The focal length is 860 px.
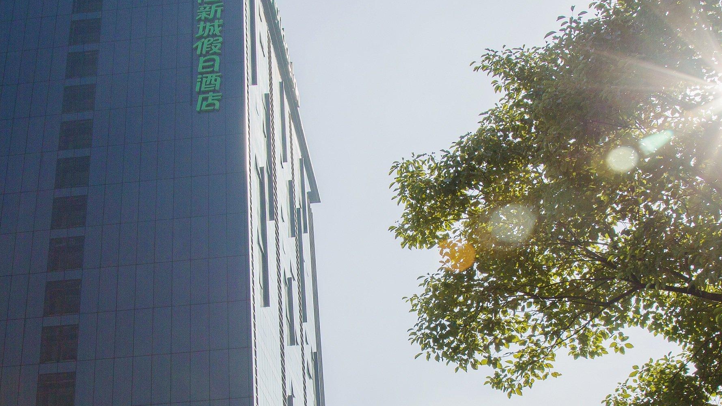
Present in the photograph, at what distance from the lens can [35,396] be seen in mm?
47931

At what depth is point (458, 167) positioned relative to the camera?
39.0 ft

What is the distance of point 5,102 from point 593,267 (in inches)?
2177

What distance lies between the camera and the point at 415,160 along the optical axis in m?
12.5

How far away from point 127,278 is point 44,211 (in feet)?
25.8

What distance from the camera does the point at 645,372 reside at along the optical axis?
12.5 metres

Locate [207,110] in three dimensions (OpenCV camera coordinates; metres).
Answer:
(-10.12, -5.98, 57.21)

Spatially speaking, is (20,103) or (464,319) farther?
(20,103)

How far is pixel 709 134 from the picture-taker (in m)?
9.79

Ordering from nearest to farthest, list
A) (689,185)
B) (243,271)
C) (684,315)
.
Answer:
(689,185) < (684,315) < (243,271)

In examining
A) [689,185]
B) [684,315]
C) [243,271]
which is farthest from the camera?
[243,271]

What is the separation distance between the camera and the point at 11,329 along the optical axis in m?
50.3

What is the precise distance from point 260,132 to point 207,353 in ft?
70.2

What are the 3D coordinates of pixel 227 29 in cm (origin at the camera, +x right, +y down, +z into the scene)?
(-927, -1184, 6076)

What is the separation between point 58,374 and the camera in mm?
48517

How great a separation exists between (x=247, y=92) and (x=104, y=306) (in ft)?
56.9

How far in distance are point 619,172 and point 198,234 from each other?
4408cm

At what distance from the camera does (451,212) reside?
12009 millimetres

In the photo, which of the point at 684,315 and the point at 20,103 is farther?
the point at 20,103

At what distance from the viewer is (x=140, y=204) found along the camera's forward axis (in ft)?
177

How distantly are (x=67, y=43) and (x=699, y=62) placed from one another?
188 ft

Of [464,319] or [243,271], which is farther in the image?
[243,271]

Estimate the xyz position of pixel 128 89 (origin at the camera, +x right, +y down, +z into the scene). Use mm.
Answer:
(-15613, -7495, 58678)
